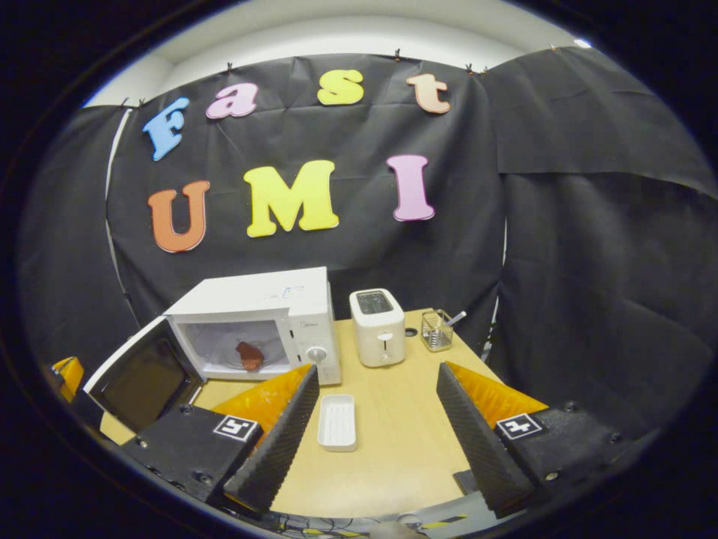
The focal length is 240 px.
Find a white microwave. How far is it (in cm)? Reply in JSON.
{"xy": [276, 299], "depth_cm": 50.2}
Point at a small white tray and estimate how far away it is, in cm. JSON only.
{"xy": [338, 421], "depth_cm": 40.6}
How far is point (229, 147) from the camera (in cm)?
69.7
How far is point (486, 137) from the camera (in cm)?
81.1
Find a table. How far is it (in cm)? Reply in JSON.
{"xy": [396, 449], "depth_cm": 34.3}
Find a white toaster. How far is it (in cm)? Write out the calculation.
Pixel: (377, 326)
Edge pixels: (355, 331), (404, 323)
Span in the image = sqrt((404 - 355)**2 + (331 - 323)**2) = 50 px
Physical span ~ 12.7 cm
Depth = focal length * physical span / span in the image = 240 * 12.7 / 50 = 61.0 cm
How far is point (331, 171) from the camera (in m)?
0.836
